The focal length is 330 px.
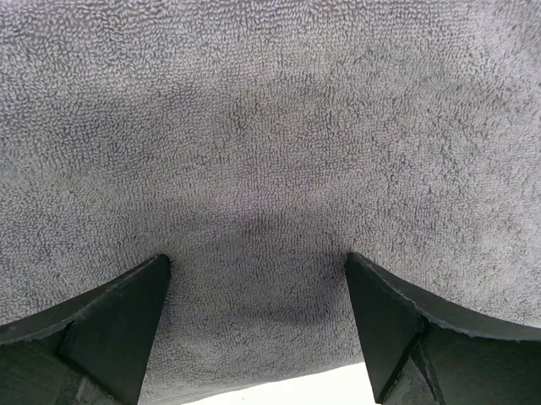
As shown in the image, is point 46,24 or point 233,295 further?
point 233,295

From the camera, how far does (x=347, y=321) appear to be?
0.165 m

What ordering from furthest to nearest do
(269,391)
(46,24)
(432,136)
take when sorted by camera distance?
(269,391) → (432,136) → (46,24)

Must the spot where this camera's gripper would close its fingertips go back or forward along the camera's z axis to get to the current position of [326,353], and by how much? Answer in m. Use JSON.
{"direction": "forward", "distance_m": 0.022}

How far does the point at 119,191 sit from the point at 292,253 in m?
0.078

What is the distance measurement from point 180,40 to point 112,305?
9.4cm

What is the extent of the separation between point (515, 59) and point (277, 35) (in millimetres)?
103

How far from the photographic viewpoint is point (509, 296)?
174mm

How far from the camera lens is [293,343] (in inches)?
6.49

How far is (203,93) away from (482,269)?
0.159 m

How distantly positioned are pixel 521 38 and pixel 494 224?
0.274ft

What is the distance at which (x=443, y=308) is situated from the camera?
85 mm

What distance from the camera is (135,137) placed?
0.128m

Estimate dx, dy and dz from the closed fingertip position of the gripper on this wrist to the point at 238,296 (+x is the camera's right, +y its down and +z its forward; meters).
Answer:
(-0.009, 0.018, 0.005)

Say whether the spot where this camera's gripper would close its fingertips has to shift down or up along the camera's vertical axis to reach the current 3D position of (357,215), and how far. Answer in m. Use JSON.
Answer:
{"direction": "up", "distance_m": 0.020}

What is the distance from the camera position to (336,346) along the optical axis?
16.9 cm

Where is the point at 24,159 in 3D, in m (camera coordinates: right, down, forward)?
(-0.096, -0.018, 0.125)

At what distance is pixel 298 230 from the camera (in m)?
0.147

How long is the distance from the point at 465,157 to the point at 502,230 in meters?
0.046

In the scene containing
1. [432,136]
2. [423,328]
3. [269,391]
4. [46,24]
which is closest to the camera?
[423,328]

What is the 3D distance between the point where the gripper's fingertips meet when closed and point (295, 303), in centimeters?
3.0

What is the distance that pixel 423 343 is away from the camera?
7.7 centimetres

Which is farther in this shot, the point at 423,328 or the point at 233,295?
the point at 233,295

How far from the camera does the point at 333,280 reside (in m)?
0.157

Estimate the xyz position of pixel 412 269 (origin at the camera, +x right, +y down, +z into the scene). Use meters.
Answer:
(0.067, 0.032, 0.161)

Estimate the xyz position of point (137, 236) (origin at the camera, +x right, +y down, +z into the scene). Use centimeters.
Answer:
(-5.9, 1.3, 14.0)

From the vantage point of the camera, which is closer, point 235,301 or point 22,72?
point 22,72
